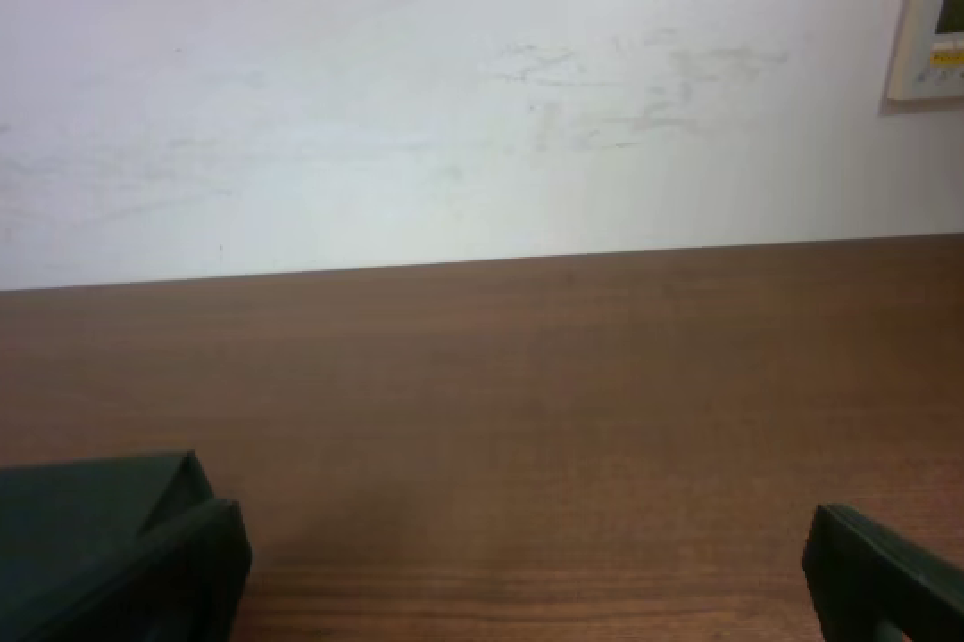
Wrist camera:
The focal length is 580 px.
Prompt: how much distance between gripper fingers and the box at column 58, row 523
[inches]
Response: 9.1 inches

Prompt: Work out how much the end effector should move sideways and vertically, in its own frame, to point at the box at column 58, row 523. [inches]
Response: 7.3 inches left; 3.8 inches down

